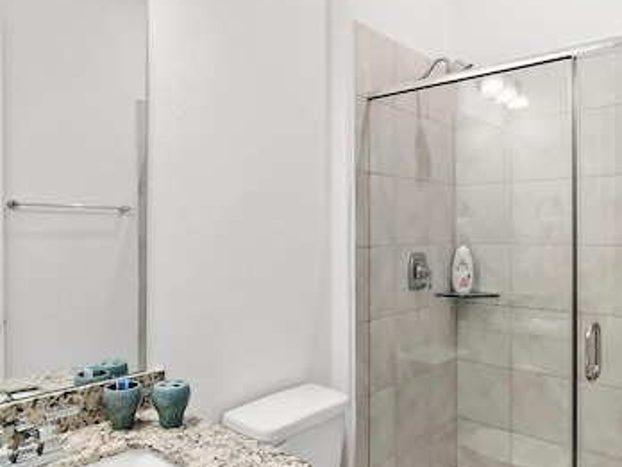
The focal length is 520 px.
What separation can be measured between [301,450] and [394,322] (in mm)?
665

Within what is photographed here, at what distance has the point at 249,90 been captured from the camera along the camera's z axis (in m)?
1.59

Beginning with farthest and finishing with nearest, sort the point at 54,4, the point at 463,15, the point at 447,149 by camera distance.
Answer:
1. the point at 463,15
2. the point at 447,149
3. the point at 54,4

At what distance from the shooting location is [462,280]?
2047mm

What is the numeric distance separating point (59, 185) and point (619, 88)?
1690 millimetres

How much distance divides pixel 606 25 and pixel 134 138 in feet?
6.21

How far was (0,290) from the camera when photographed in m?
1.10

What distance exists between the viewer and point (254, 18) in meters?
1.61

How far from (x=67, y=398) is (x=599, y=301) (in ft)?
5.43

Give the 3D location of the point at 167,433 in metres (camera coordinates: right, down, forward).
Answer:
(-0.32, 0.45, 1.16)

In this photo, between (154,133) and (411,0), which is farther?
(411,0)

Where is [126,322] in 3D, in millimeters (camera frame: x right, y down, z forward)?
(-457, 222, 1286)

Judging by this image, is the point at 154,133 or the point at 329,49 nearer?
the point at 154,133

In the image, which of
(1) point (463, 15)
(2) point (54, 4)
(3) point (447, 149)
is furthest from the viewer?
(1) point (463, 15)

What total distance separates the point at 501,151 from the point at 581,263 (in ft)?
1.60

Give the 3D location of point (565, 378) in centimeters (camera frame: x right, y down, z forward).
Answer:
(89, 50, 179)

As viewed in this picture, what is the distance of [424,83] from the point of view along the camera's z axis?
1911 millimetres

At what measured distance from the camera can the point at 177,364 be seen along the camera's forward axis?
1.39 m

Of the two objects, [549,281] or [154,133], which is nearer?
[154,133]

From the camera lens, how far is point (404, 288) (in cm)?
201

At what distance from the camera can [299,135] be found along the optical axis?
177 centimetres

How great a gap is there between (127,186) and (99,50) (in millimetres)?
324

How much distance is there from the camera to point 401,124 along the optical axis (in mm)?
1960
